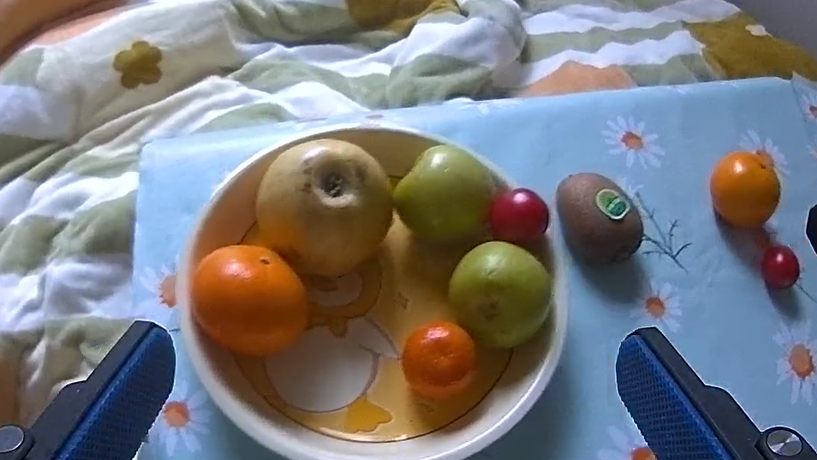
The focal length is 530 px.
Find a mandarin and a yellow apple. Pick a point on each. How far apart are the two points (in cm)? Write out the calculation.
Mandarin: at (441, 361), depth ≈ 22.9 cm
Yellow apple: at (325, 206), depth ≈ 24.7 cm
Offset across the image ≈ 8.8 cm
Depth offset = 24.7 - 22.9 = 1.8 cm
Straight-line distance = sqrt(offset across the image^2 + depth offset^2) = sqrt(8.8^2 + 1.8^2) = 9.0 cm
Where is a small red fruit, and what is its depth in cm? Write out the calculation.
Position in the image: (520, 215)
Edges: (488, 217), (549, 217)
Apparent size = 549 - 488 = 61 px
True size ≈ 3.2 cm
Distance = focal length * true size / apparent size = 530 * 3.2 / 61 = 27.8 cm
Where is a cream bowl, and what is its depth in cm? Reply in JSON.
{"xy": [544, 339], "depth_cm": 24.7}
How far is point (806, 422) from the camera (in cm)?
24.3
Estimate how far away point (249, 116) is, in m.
0.554
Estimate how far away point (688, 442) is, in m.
0.074
